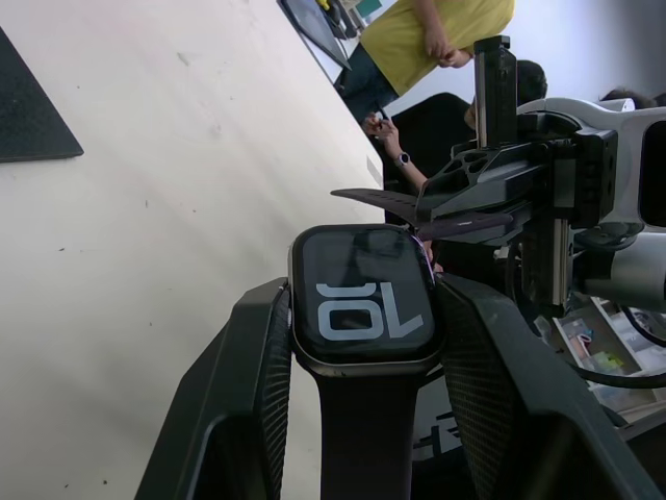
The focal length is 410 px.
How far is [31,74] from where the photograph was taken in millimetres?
149

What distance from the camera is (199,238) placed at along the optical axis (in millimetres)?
191

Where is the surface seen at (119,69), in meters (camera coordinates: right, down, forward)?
(-0.104, -0.088, 0.199)

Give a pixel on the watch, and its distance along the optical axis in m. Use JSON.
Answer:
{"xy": [362, 300], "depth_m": 0.093}

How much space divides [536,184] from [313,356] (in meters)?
0.120

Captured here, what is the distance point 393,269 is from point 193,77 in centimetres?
22.2

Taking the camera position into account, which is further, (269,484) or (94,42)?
(94,42)

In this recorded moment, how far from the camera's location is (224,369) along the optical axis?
0.215 feet

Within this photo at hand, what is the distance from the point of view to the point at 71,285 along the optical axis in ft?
0.417

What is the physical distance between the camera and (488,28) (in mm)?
1544

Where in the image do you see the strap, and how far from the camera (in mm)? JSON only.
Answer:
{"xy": [365, 436], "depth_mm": 87}

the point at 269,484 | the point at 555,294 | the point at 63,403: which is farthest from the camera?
the point at 555,294

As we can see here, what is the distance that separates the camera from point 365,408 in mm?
87

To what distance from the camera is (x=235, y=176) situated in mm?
247

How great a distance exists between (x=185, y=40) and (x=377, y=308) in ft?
0.869

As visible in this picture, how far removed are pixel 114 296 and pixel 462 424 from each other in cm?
11.7

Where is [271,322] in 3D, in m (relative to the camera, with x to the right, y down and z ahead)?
(-0.012, 0.014, 0.080)

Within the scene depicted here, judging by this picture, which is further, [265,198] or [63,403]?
[265,198]

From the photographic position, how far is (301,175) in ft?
1.112
